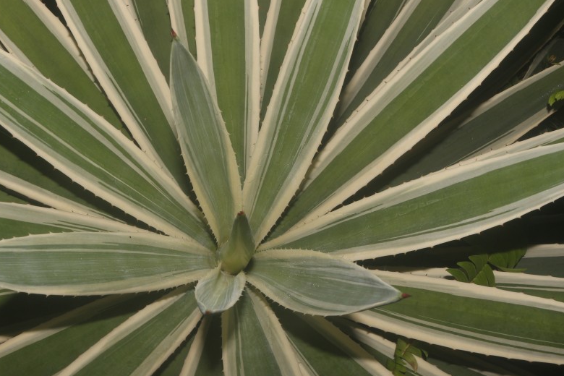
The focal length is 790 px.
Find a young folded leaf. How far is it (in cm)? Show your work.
Location: (318, 282)
Endpoints: (249, 270), (400, 297)
Apparent size = √((400 - 249)² + (297 - 270)²) = 153 px
Physical size ≈ 13.9 cm
Distance from the camera = focal length × physical size / apparent size = 790 × 13.9 / 153 = 71.8 cm
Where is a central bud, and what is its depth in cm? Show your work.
Location: (236, 246)
Endpoints: (231, 273), (245, 214)
Apparent size = √((245 - 231)² + (273 - 214)²) = 61 px
Physical size ≈ 5.8 cm
Distance from the camera = focal length × physical size / apparent size = 790 × 5.8 / 61 = 75.1 cm
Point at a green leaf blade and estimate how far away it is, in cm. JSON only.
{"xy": [312, 75], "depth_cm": 79.3}
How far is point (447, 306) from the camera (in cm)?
81.5
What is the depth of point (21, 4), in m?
0.892
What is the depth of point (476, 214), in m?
0.747
